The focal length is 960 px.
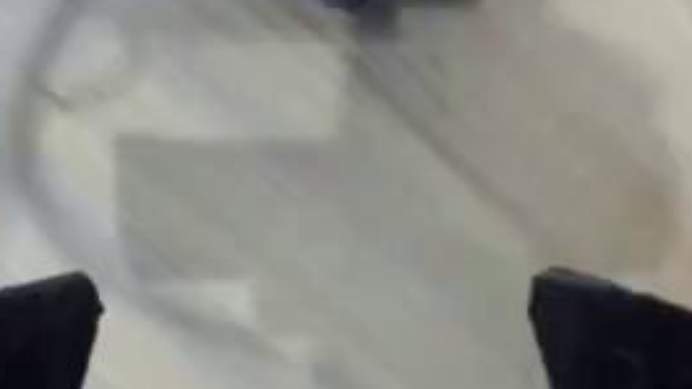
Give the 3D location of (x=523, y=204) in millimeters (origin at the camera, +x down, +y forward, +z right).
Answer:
(4, 336, 61)

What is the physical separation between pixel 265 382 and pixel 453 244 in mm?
88

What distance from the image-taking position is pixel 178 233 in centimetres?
33.5

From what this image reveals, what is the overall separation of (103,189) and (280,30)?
0.272 ft

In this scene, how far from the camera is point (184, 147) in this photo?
1.068 ft

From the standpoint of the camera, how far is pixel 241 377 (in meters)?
0.355

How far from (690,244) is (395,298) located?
106 mm

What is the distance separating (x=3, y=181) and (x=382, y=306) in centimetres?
14.1

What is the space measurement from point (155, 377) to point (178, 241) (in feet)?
0.184

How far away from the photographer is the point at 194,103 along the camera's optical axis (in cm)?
32.1

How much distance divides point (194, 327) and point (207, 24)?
110 mm

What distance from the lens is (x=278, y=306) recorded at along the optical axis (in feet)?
1.135

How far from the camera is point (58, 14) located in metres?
0.310

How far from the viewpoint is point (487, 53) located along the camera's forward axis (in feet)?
1.045

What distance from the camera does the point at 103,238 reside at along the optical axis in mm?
335

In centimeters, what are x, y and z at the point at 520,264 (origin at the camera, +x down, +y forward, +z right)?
(2.5, 34.3, 6.2)

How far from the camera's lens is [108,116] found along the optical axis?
321 mm

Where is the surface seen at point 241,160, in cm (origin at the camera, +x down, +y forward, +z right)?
(-1.2, 32.8, -3.6)
